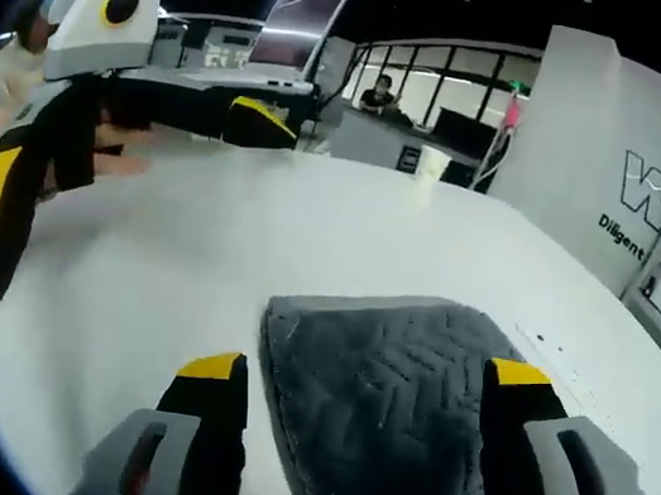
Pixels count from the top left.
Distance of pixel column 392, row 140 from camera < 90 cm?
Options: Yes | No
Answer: No
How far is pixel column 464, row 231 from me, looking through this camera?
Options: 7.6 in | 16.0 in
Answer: 16.0 in
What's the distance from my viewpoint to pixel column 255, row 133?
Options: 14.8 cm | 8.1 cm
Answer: 14.8 cm
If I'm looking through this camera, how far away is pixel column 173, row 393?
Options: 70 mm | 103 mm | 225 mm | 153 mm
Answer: 70 mm
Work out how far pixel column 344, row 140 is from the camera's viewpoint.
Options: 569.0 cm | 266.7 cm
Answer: 266.7 cm
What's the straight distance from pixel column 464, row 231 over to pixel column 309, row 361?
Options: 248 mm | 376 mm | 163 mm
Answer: 376 mm
